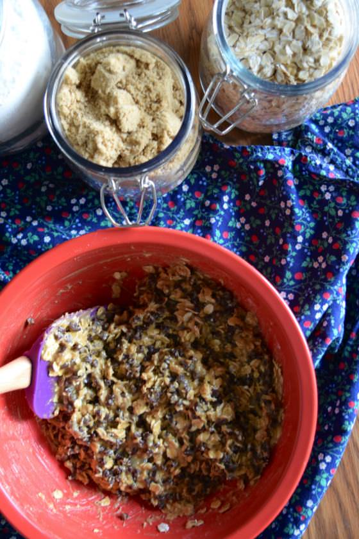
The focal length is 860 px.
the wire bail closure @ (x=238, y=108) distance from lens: 64.6 cm
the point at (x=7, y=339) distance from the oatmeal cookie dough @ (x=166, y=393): 12.3 cm
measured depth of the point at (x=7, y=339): 62.8 cm
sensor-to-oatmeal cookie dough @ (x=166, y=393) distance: 63.9 cm
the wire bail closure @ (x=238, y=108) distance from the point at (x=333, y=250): 13.4 cm
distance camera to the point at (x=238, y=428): 64.1 cm
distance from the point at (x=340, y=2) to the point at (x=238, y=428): 32.0 cm
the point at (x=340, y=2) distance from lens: 62.8 cm
